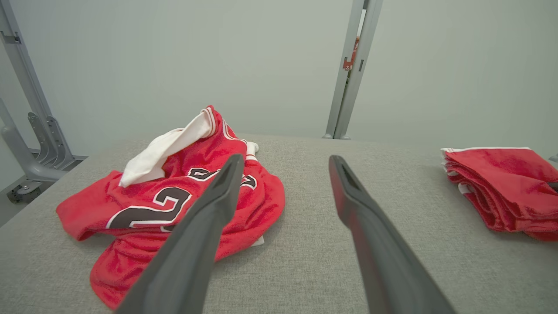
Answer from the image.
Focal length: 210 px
the point at (385, 154) or the point at (96, 32) farther away:
point at (96, 32)
estimated depth of the point at (278, 65) (cm):
65.6
depth reading for the point at (147, 54) (cm):
63.3
foreground pick, the point at (490, 83) vs the point at (137, 199):
point at (137, 199)
lens-to-point at (71, 214) distance (cm):
21.5
